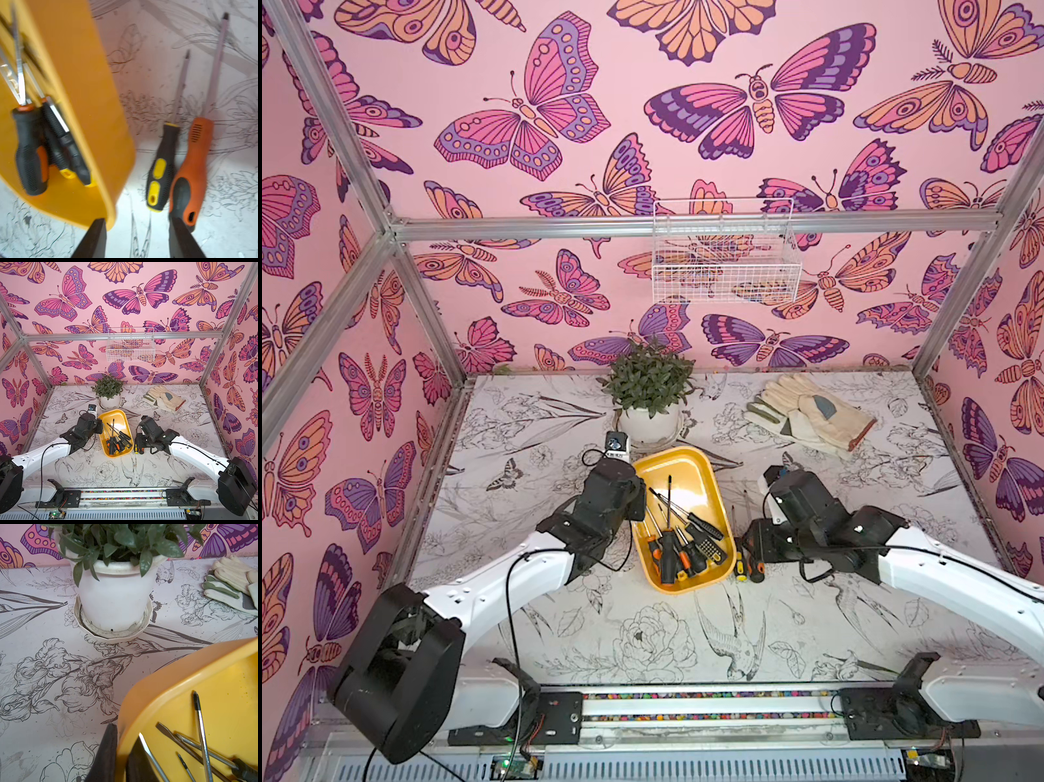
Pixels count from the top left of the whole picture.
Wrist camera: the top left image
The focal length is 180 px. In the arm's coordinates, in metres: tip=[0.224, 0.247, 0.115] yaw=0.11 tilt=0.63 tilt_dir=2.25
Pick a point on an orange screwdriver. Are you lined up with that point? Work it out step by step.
Orange screwdriver: at (193, 161)
Where the gripper would land, going straight down: (170, 188)
Gap right in the image: about 0.022 m
Gap up in the image: about 0.026 m
Image right, in the arm's axes = (cos(yaw), sin(yaw)) = (cos(0.11), sin(0.11)) = (0.994, 0.110)
Image up, in the arm's axes = (-sin(yaw), cos(yaw)) = (-0.110, 0.994)
Move = gap right * image right + gap up * image up = 0.022 * (0.994, 0.110) + 0.026 * (-0.110, 0.994) = (0.019, 0.028) m
New position = tip + move = (0.224, 0.247) + (0.019, 0.028) = (0.243, 0.275) m
Distance to move = sqrt(0.019^2 + 0.028^2) = 0.034 m
Lined up (within 0.02 m)? 0.034 >= 0.02, so no
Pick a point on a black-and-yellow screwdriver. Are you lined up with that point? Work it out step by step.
Black-and-yellow screwdriver: at (162, 169)
Where the gripper would land, going straight down: (170, 188)
Gap right in the image: about -0.008 m
Gap up in the image: about 0.017 m
Image right, in the arm's axes = (cos(yaw), sin(yaw)) = (cos(0.11), sin(0.11)) = (0.994, 0.110)
Image up, in the arm's axes = (-sin(yaw), cos(yaw)) = (-0.110, 0.994)
Move = gap right * image right + gap up * image up = -0.008 * (0.994, 0.110) + 0.017 * (-0.110, 0.994) = (-0.010, 0.016) m
New position = tip + move = (0.224, 0.247) + (-0.010, 0.016) = (0.214, 0.263) m
Distance to move = sqrt((-0.010)^2 + 0.016^2) = 0.019 m
Lined up (within 0.02 m)? 0.019 < 0.02, so yes
